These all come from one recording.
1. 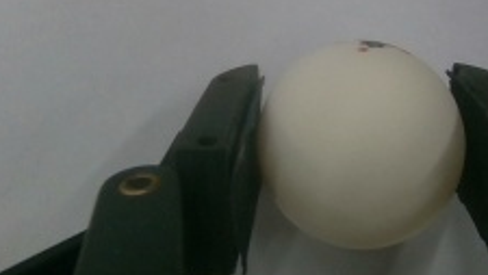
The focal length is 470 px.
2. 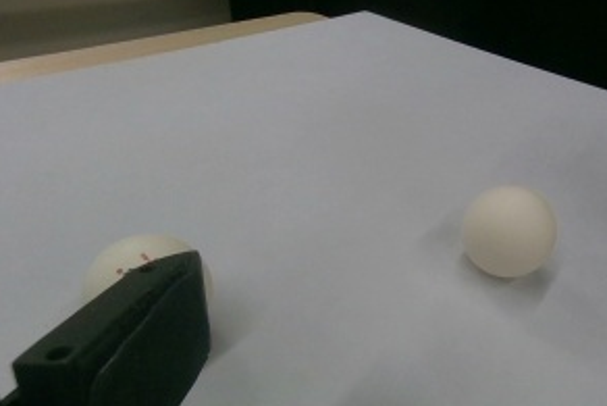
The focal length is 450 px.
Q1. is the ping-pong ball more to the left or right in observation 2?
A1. right

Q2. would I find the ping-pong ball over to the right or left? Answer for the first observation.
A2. right

